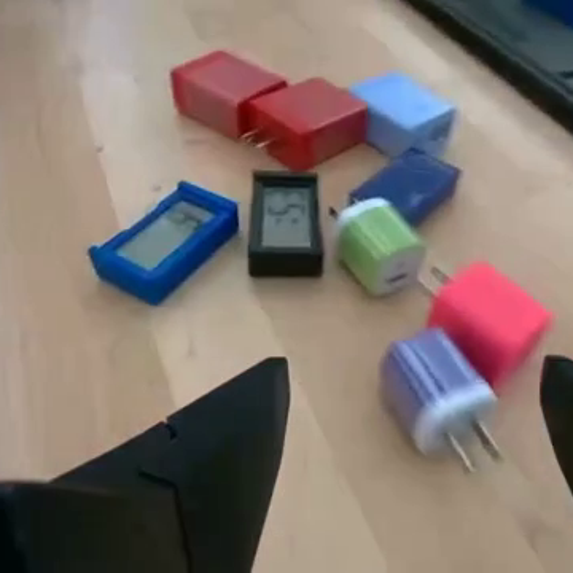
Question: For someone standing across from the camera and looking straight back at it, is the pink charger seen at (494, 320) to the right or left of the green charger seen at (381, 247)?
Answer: left

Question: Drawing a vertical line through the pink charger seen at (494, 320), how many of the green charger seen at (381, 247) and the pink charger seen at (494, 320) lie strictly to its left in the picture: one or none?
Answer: one

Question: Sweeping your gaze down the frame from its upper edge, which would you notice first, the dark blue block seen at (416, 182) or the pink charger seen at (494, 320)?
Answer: the dark blue block

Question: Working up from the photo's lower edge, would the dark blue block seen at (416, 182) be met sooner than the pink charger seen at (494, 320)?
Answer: no

